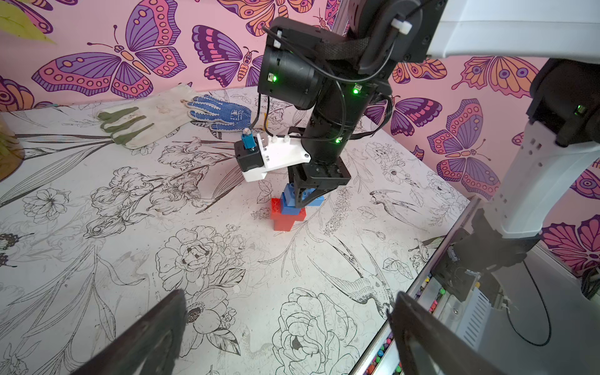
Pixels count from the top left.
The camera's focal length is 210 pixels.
my fingertips and the red studded bricks at (285, 218): how far apart? Answer: about 28.7 cm
